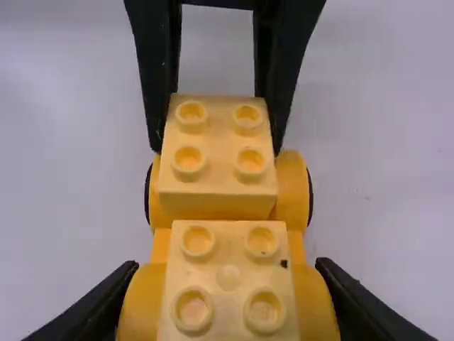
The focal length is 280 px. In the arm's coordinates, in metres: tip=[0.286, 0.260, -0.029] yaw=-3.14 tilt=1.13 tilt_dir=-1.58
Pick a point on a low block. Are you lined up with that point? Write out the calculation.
Low block: pixel (228, 277)
Where the gripper would land, going straight down: (229, 275)
Gap right in the image ≈ -0.002 m
Gap up in the image ≈ -0.010 m
Image right, in the arm's axes = (cos(yaw), sin(yaw)) = (cos(-3.14), sin(-3.14)) = (-1.000, -0.002)
Image up, in the arm's axes = (-sin(yaw), cos(yaw)) = (0.002, -1.000)
Move = gap right × image right + gap up × image up = -0.002 × (-1.000, -0.002) + (-0.010) × (0.002, -1.000) = (0.002, 0.010) m
Target = tip + move = (0.286, 0.260) + (0.002, 0.010) = (0.288, 0.270) m
Length of the move = √(0.002² + 0.010²) = 0.010 m
Lined up (within 0.02 m)? 0.010 < 0.02, so yes
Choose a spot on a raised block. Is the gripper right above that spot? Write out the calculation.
Raised block: pixel (216, 149)
Where the gripper would land, going straight down: (229, 275)
Gap right in the image ≈ -0.006 m
Gap up in the image ≈ 0.024 m
Image right, in the arm's axes = (cos(yaw), sin(yaw)) = (cos(-3.14), sin(-3.14)) = (-1.000, -0.002)
Image up, in the arm's axes = (-sin(yaw), cos(yaw)) = (0.002, -1.000)
Move = gap right × image right + gap up × image up = -0.006 × (-1.000, -0.002) + 0.024 × (0.002, -1.000) = (0.006, -0.024) m
Target = tip + move = (0.286, 0.260) + (0.006, -0.024) = (0.292, 0.236) m
Length of the move = √(0.006² + (-0.024)²) = 0.025 m
Lined up (within 0.02 m)? 0.025 ≥ 0.02, so no
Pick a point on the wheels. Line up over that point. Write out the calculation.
Wheels: pixel (142, 305)
Where the gripper would land, going straight down: (229, 275)
Gap right in the image ≈ -0.023 m
Gap up in the image ≈ -0.015 m
Image right, in the arm's axes = (cos(yaw), sin(yaw)) = (cos(-3.14), sin(-3.14)) = (-1.000, -0.002)
Image up, in the arm's axes = (-sin(yaw), cos(yaw)) = (0.002, -1.000)
Move = gap right × image right + gap up × image up = -0.023 × (-1.000, -0.002) + (-0.015) × (0.002, -1.000) = (0.023, 0.015) m
Target = tip + move = (0.286, 0.260) + (0.023, 0.015) = (0.309, 0.275) m
Length of the move = √(0.023² + 0.015²) = 0.027 m
Already lined up (within 0.02 m)? 0.027 ≥ 0.02, so no
